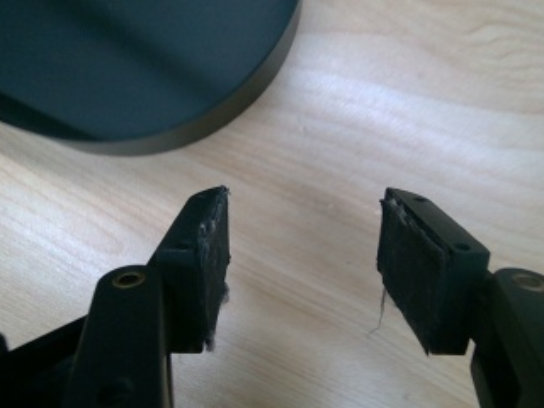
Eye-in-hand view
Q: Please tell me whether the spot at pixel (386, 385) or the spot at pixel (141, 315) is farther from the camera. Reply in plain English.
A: The farther one is the spot at pixel (386, 385).
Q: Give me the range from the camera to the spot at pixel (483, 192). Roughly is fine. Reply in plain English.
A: Depth: 16 cm.
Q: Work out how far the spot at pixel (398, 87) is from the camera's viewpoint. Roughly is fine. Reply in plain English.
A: It's 16 cm away.
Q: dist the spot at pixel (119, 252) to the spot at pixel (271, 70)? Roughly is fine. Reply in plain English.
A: I get 10 cm.
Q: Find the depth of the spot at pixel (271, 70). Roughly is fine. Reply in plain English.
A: The camera is 15 cm from the spot at pixel (271, 70).
